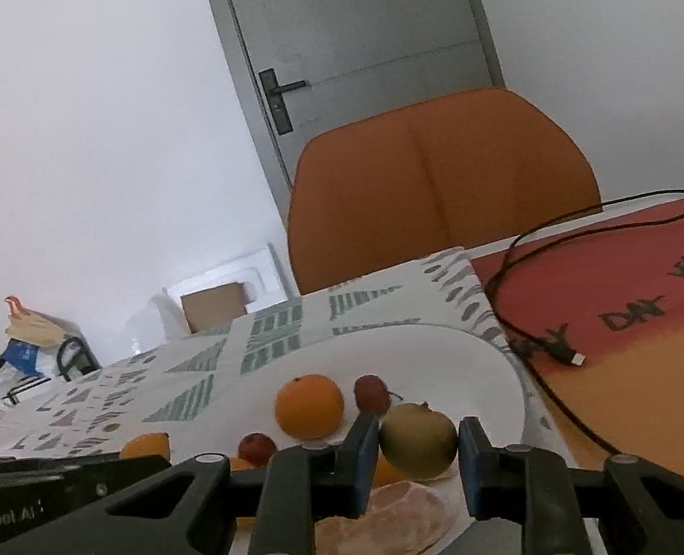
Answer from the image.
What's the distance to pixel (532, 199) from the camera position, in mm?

Maybe 700 mm.

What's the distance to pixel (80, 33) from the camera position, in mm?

Maybe 1494 mm.

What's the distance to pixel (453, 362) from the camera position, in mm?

Maybe 270 mm.

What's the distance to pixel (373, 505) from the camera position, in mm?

Maybe 195 mm.

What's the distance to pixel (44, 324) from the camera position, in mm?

Maybe 1756 mm.

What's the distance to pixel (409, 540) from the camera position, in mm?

Maybe 180 mm.

